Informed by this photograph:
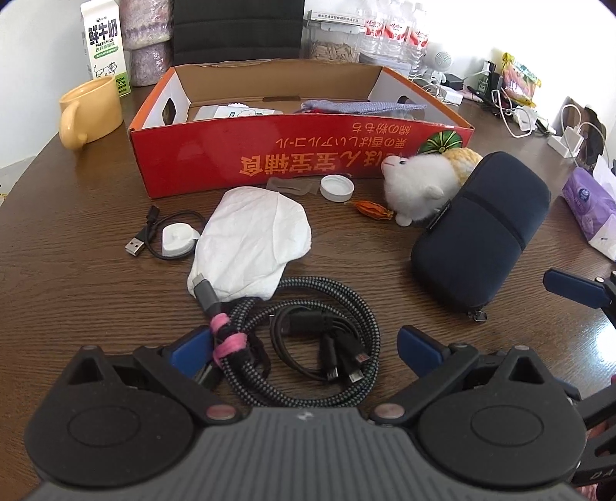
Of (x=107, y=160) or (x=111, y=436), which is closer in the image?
(x=111, y=436)

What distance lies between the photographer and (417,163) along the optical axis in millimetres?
220

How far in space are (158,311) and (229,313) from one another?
49 millimetres

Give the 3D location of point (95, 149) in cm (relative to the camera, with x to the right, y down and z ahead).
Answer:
(-28.5, -14.6, 29.1)

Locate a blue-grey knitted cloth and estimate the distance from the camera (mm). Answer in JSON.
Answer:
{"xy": [362, 106], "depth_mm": 262}

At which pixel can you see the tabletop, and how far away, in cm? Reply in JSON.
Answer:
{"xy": [77, 269], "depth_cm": 17.7}

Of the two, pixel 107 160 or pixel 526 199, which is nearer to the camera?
pixel 526 199

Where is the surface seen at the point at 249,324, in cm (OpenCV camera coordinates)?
(-3.3, 3.9, 16.2)

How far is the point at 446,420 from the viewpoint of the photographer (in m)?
0.051

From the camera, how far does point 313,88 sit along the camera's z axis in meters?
0.392

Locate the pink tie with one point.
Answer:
(227, 339)

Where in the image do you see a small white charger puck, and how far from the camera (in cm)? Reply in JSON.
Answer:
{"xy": [177, 239], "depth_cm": 19.3}

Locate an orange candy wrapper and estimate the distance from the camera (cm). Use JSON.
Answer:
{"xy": [371, 209], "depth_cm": 23.4}

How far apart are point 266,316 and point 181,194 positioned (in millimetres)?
143

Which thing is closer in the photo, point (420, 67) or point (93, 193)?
point (93, 193)

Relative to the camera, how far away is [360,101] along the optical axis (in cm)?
42.5

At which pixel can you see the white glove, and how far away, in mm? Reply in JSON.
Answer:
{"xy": [250, 239], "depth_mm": 192}

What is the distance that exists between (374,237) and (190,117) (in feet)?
0.983

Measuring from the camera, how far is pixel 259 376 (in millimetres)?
133

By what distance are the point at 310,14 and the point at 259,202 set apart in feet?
1.359

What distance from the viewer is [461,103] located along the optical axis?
0.569 metres

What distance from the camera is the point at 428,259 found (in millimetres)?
188

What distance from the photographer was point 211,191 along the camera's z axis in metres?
0.242
